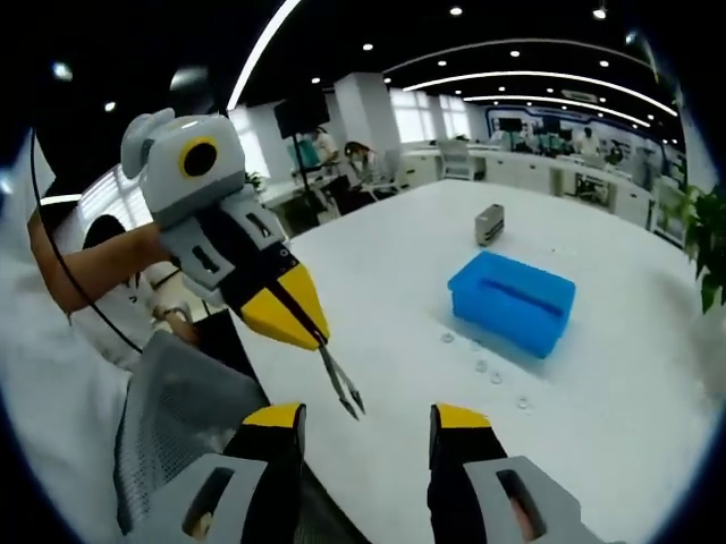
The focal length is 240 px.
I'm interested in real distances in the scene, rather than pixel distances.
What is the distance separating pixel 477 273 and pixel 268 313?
0.332 metres

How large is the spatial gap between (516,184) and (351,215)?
2290 millimetres

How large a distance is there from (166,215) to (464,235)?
57.5 cm

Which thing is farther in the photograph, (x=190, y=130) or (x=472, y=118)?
(x=472, y=118)

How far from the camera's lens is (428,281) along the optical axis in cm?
41.5

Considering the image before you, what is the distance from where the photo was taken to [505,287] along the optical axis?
34.9 centimetres

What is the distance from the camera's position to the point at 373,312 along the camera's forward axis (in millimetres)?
378

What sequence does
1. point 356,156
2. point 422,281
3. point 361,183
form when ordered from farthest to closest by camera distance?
point 361,183 → point 356,156 → point 422,281

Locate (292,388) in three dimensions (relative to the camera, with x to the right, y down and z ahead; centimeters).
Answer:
(-9.6, 12.7, 28.3)

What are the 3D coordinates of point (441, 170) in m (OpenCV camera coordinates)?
(1.036, -1.631, 2.867)

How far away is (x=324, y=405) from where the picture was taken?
25.6 centimetres

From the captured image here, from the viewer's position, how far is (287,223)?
8.756 feet

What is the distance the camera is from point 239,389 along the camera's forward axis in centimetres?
26.5

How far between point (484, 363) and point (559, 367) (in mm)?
104

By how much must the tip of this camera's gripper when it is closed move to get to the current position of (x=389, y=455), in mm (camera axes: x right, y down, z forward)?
(19, 99, 68)

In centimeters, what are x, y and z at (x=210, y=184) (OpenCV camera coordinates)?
(-9.7, -6.6, 11.6)

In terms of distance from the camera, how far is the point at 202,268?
0.392 feet

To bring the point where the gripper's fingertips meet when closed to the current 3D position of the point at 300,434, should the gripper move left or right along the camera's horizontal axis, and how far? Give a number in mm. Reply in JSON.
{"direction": "left", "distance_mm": 31}

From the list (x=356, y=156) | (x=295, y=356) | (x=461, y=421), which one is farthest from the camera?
(x=356, y=156)

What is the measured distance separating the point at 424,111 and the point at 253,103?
4.019m

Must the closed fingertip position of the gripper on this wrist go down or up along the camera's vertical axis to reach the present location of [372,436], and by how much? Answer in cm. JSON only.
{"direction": "down", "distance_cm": 8.9}

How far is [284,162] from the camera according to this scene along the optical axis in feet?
13.013

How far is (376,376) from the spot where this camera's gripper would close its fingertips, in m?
0.157

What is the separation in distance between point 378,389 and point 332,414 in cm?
6.0

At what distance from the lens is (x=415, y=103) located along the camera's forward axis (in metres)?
4.473

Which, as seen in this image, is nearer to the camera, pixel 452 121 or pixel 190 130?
pixel 190 130

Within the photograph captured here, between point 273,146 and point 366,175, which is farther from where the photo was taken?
point 273,146
